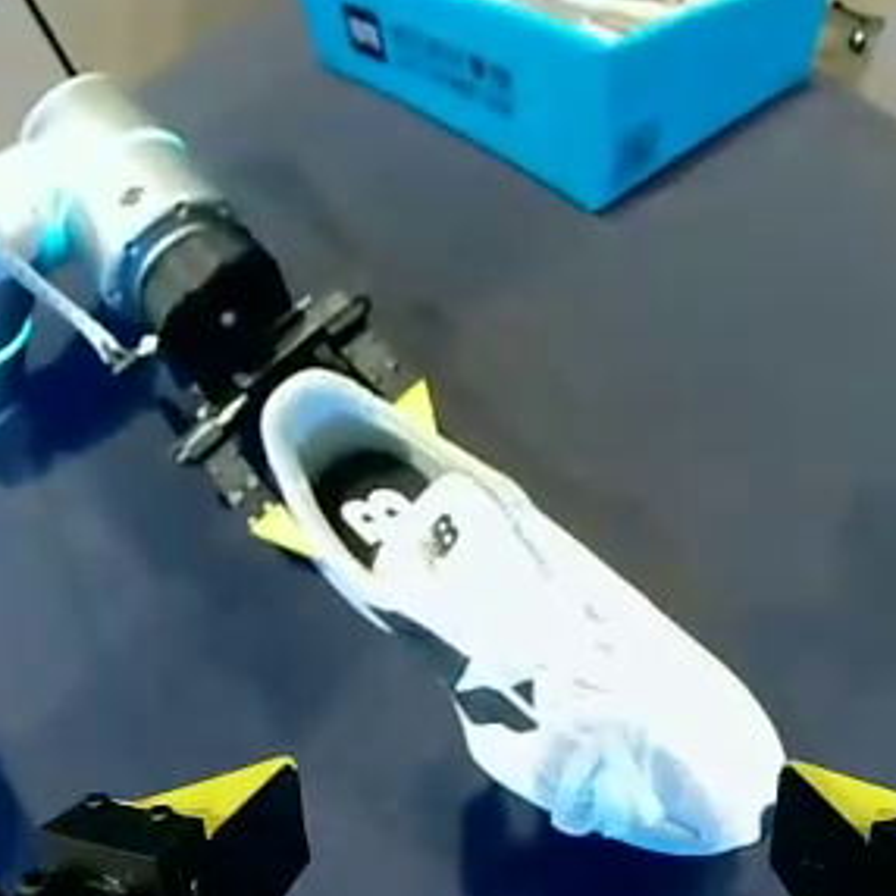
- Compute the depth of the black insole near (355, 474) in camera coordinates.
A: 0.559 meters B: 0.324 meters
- B: 0.324 meters
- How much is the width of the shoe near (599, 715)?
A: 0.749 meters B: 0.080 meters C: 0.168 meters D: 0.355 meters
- B: 0.080 meters
